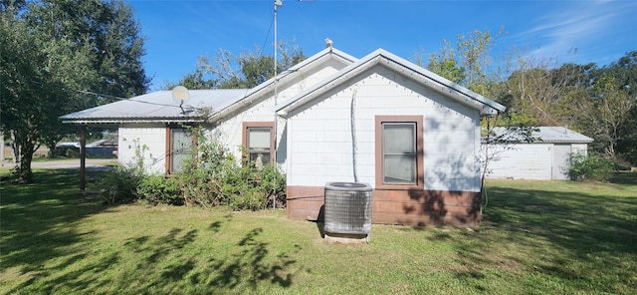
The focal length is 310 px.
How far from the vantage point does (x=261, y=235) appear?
629 cm

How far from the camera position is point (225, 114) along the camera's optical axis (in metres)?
9.69

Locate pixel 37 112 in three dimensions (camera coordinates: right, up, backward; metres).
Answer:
(-11.20, 1.41, -12.52)

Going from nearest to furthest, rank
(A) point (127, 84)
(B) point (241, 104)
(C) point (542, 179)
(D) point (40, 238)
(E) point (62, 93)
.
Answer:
(D) point (40, 238) < (B) point (241, 104) < (E) point (62, 93) < (C) point (542, 179) < (A) point (127, 84)

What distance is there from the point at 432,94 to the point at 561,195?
923 centimetres

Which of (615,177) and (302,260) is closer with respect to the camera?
(302,260)

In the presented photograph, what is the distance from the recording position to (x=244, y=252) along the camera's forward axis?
17.3 ft

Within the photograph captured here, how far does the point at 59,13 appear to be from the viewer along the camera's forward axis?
73.9 ft

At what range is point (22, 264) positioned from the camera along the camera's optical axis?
468 centimetres

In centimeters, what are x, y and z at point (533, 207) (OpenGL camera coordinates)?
(657, -184, -958)

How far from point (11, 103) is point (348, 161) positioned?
1281 cm

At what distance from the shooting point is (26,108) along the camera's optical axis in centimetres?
1180

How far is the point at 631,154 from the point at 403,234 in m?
26.8

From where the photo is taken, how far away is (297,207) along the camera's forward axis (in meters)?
7.65

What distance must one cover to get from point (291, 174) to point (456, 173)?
12.4ft

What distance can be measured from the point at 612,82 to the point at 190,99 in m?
32.9

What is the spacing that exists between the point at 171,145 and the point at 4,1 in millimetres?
20944

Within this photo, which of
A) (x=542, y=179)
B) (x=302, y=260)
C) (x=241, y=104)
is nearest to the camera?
(x=302, y=260)

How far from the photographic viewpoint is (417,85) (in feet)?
23.6

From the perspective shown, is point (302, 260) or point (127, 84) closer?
point (302, 260)

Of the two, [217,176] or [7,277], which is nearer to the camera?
[7,277]

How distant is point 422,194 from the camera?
708 centimetres

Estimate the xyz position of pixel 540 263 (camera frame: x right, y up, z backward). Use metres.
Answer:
(3.42, -1.78, -4.82)
